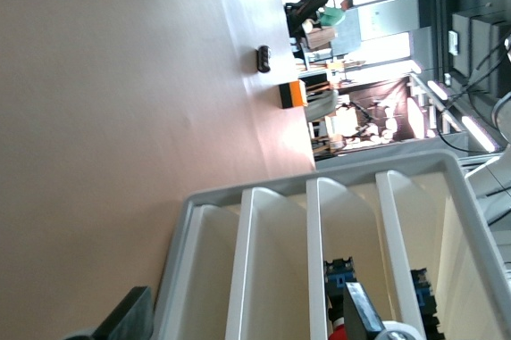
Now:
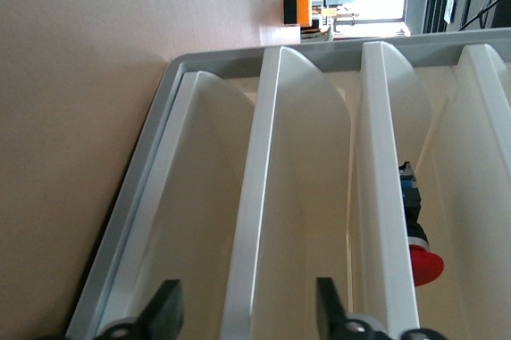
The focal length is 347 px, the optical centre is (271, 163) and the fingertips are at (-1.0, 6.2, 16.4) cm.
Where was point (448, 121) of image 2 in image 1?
[379, 222]
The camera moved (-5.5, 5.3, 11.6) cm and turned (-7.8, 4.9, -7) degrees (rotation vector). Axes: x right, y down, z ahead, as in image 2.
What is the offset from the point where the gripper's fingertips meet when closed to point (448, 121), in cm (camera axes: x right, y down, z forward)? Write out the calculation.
In image 1: (379, 222)
Lens distortion: small
Without the rotation = (379, 222) rotated by (7.8, -4.9, 7) degrees = (341, 184)
Parallax in x = 341 - 448 = -107 px
Pixels from centre = 341 - 271 = 70 px
Depth = (focal length * move right - pixels from centre * move ahead) / parallax = (347 * (-5.5) - 70 * 11.6) / (-107) = (-1908.5 - 812) / (-107) = -2720.5 / (-107) = 25.4 cm
Right of the camera = (x - centre x) * depth / focal length = (448 - 271) * 25.4 / 347 = 13.0 cm
Down from the camera = (y - centre y) * depth / focal length = (121 - 163) * 25.4 / 347 = -3.1 cm
From the fingertips = (right, down, depth) - fingertips = (13.0, -3.1, 25.4) - (-1.0, 6.2, 16.4) = (14.0, -9.3, 9.0) cm
Between the fingers? no
